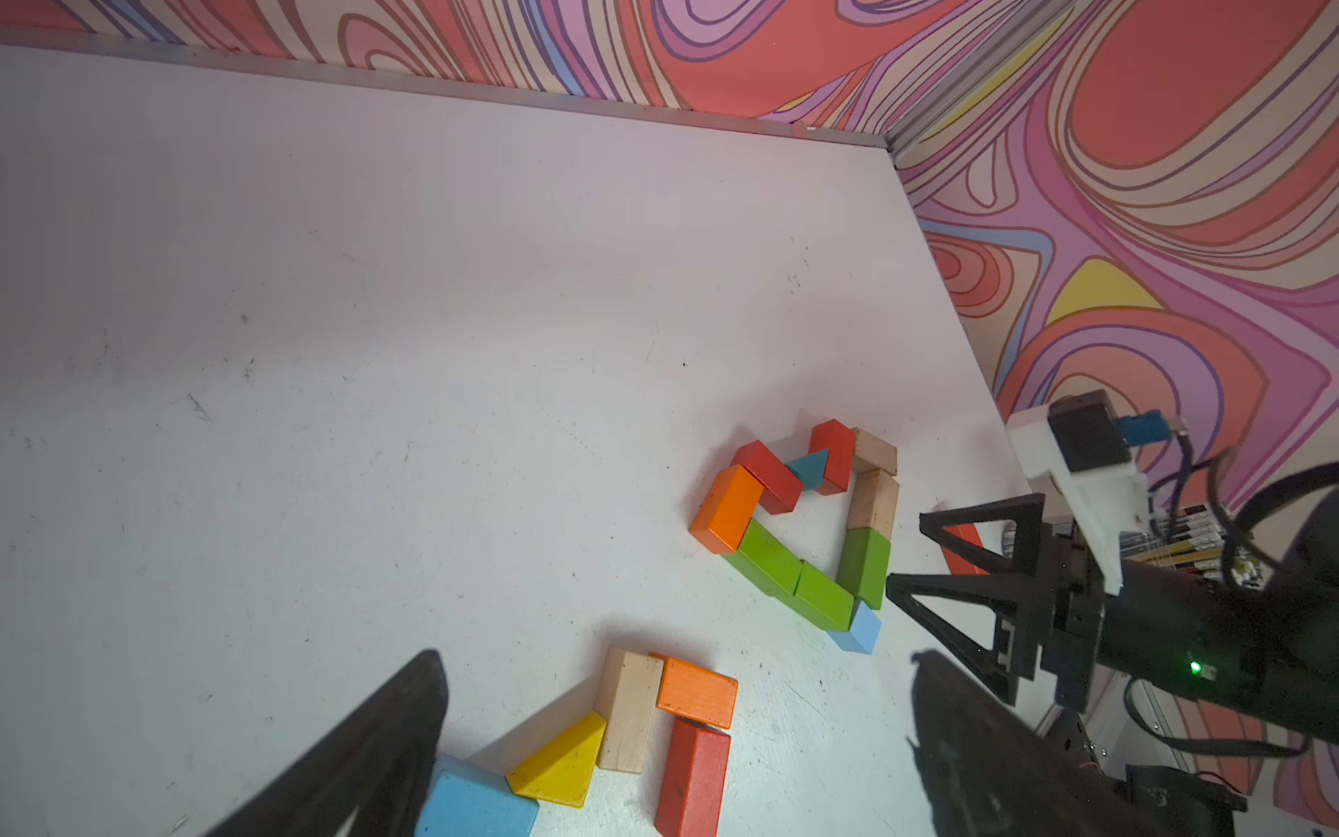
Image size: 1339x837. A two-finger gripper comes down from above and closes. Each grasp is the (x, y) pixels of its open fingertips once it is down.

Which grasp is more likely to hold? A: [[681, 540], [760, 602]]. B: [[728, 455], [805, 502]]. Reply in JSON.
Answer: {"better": "B", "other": "slips"}

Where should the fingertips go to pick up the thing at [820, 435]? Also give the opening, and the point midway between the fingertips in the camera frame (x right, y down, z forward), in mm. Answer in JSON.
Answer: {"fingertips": [[789, 432], [801, 519]], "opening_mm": 76, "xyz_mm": [114, 56, 436]}

